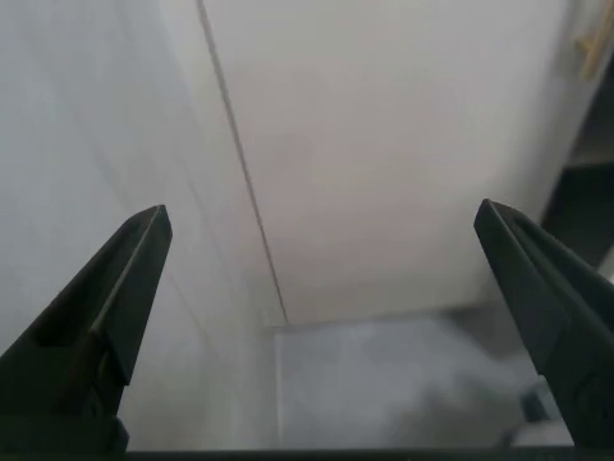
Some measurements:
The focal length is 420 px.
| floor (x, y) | (x=399, y=372) |
